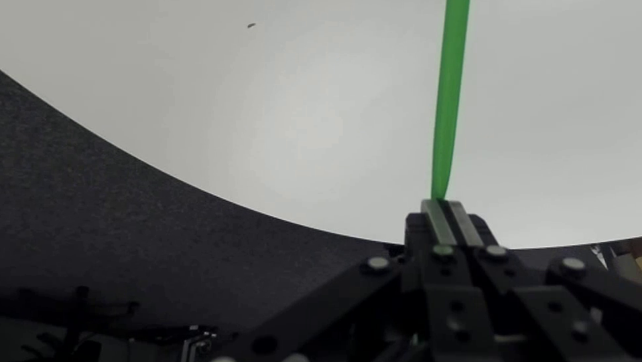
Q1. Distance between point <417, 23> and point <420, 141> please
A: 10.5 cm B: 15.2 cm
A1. B

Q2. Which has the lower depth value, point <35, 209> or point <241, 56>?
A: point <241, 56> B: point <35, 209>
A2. A

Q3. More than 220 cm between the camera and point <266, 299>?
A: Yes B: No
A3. A

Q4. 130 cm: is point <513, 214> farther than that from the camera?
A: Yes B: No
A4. B

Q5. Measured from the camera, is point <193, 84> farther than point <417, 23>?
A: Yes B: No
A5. A

